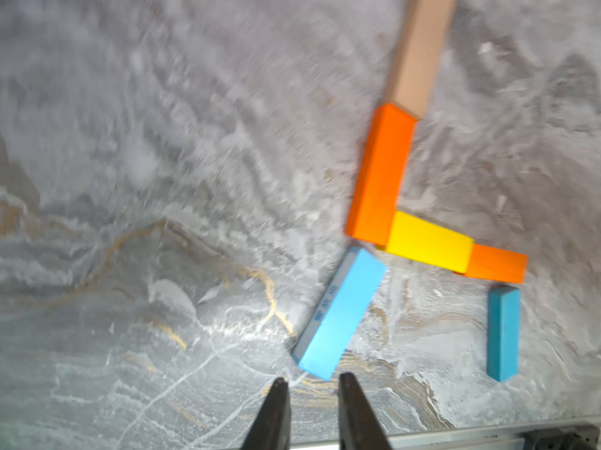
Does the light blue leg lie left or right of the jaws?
right
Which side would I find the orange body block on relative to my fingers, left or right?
right
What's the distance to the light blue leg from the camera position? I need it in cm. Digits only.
17.7
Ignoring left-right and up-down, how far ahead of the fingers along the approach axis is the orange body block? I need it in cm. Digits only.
14.3
